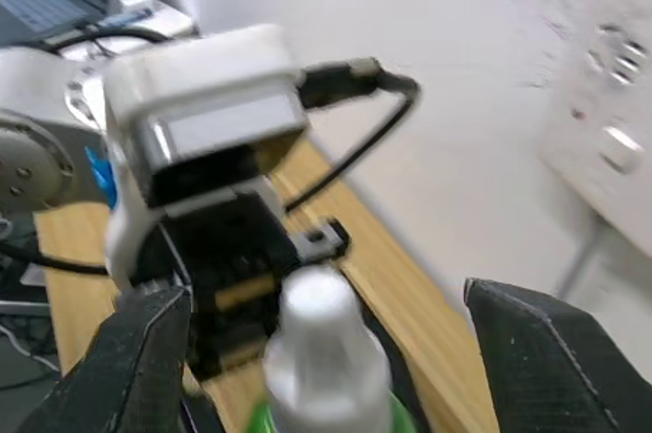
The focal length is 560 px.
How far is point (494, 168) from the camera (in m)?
0.351
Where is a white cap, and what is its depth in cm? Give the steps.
Position in the image: (326, 364)
Opposite edges: (264, 375), (385, 357)
Size in the image = √((385 - 264)² + (375 - 357)²) = 122 px
Physical size ≈ 2.5 cm
Depth = focal length × physical size / size in the image = 560 × 2.5 / 122 = 11.5 cm
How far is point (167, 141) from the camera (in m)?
0.131
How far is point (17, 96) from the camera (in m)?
0.232
